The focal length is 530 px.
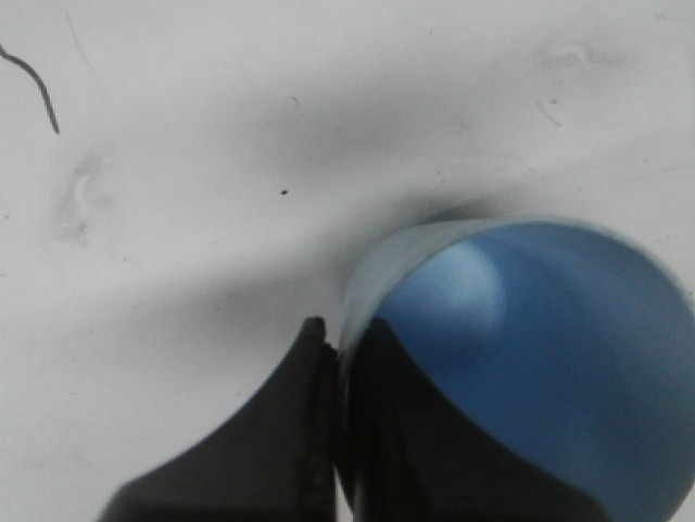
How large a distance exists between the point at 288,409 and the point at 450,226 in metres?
0.112

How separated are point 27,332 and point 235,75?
4.44 inches

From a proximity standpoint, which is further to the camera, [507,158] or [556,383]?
[507,158]

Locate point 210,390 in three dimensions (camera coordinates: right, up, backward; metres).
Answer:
(-0.049, -0.054, -0.188)

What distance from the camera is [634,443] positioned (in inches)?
5.44

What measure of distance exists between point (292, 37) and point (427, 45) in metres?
0.045

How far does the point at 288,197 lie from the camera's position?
18.3 cm

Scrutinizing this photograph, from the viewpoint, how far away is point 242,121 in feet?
0.590

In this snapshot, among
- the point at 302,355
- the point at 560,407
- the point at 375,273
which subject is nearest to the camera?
the point at 302,355

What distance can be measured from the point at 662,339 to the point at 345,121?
114 mm

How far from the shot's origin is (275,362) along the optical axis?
0.617ft

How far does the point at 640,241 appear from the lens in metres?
0.187

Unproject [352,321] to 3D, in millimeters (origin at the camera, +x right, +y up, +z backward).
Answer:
(1, -21, -135)

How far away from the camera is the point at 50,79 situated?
17.7cm

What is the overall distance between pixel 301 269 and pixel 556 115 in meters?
0.102

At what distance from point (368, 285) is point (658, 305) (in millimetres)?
84

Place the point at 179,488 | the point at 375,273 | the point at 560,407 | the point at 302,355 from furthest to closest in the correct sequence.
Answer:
the point at 375,273 → the point at 560,407 → the point at 302,355 → the point at 179,488

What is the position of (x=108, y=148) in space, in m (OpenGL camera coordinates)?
(-0.080, 0.030, -0.180)

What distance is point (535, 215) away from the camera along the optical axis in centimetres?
18.4

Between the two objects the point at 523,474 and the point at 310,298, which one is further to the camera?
the point at 310,298

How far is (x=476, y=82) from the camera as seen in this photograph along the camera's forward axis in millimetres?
181

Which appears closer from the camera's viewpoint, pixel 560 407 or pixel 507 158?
pixel 560 407

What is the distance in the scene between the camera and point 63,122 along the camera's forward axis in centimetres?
17.8
